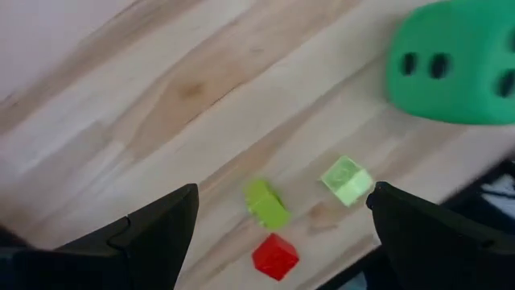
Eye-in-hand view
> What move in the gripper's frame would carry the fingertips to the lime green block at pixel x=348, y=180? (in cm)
right by 6.3, down by 4.5, forward by 9.9
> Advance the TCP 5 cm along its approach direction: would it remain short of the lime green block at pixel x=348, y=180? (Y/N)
Y
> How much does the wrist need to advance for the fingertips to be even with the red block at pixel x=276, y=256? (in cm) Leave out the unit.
9.4
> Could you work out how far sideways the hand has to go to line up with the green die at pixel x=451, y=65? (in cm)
right by 10.9
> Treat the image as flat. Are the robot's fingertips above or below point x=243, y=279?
above
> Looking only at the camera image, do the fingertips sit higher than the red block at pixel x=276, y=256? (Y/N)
Y
